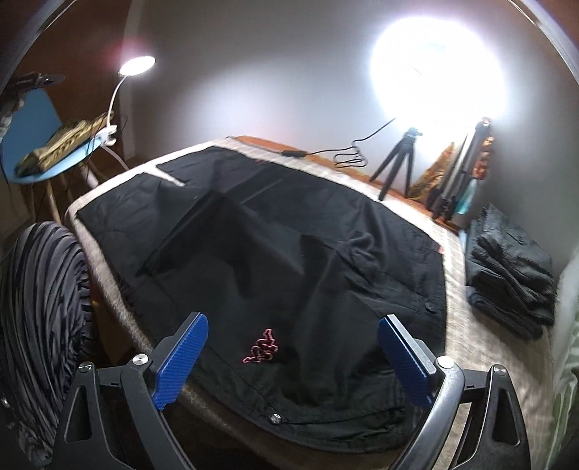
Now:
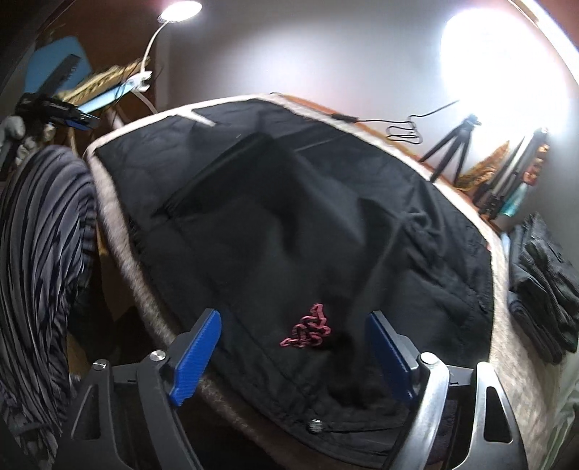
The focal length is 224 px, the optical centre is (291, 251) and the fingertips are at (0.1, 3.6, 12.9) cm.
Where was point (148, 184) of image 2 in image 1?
[129, 246]
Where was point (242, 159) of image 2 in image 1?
[201, 219]
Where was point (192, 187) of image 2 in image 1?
[164, 247]
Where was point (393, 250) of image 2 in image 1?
[329, 277]
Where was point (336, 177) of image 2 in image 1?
[280, 220]
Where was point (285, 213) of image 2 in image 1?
[238, 260]
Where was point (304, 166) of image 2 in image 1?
[252, 217]
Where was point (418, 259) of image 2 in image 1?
[356, 279]
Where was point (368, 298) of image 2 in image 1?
[308, 319]
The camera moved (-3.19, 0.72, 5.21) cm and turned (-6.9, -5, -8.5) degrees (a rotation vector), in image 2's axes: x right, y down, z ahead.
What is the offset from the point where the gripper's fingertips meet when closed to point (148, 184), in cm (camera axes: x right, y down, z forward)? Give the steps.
In image 1: (129, 246)
Lens distortion: too large to triangulate
Depth by eye ≈ 20.0 cm
Right of the camera ≈ -15.6 cm
Down from the camera ≈ -7.4 cm
Offset = (right, down, depth) - fingertips = (-15.6, -7.4, 20.0) - (0.1, 3.6, 12.9) = (-15.7, -11.0, 7.1) cm
Between the fingers? no
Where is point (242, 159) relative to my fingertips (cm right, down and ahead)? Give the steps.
In image 1: (201, 219)
Lens distortion: too large to triangulate
Depth by eye ≈ 21.5 cm
Right of the camera ≈ -5.1 cm
Down from the camera ≈ -9.5 cm
Offset = (right, down, depth) - fingertips = (-5.1, -9.5, 21.5) - (0.1, 3.6, 12.9) = (-5.2, -13.1, 8.6) cm
Between the fingers? no
